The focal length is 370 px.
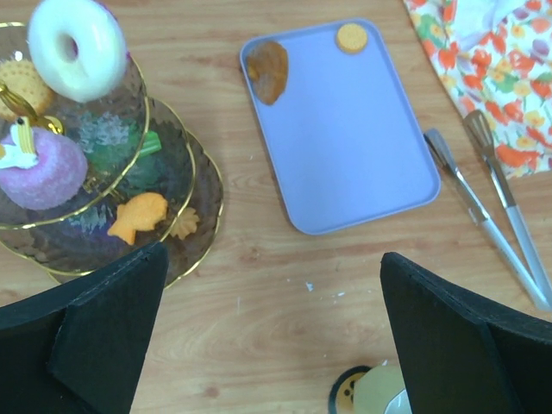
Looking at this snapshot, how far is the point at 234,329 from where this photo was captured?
458 millimetres

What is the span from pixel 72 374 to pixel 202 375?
1.306 ft

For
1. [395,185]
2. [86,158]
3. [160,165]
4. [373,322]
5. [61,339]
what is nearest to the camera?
[61,339]

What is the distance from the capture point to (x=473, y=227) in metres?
0.52

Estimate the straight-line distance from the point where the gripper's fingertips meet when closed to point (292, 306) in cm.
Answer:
33.9

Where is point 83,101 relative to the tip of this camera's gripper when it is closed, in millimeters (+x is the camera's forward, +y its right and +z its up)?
(112, -135, 95)

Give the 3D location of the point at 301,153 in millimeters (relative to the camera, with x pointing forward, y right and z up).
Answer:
(522, 35, 74)

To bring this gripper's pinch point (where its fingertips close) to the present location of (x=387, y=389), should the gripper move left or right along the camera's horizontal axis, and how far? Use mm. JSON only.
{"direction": "right", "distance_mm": 109}

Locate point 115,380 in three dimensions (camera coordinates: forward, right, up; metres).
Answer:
(0.103, -0.045, -0.049)

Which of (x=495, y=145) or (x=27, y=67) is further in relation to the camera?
(x=495, y=145)

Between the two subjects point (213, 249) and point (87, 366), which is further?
point (213, 249)

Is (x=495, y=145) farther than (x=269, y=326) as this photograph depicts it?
Yes

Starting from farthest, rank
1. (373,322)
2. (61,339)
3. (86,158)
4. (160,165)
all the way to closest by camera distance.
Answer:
(373,322) > (160,165) > (86,158) > (61,339)

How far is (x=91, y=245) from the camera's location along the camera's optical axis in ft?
1.16

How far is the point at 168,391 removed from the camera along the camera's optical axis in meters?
0.43

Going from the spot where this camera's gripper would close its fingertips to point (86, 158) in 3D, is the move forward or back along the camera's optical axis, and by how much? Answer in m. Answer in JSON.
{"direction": "forward", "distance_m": 0.117}

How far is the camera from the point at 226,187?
503 millimetres

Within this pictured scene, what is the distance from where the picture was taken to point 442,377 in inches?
3.64

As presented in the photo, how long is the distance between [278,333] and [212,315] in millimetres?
84

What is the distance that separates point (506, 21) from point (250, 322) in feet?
1.98

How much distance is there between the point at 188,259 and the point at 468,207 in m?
0.39

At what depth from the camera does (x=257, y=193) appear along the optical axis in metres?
0.51

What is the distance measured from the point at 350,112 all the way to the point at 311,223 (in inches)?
6.98

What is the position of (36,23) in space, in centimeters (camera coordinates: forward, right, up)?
(24.6, -16.0, 12.2)

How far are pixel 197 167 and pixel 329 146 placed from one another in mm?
187

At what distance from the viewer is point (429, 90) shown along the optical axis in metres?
0.57

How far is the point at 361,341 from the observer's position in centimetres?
46.5
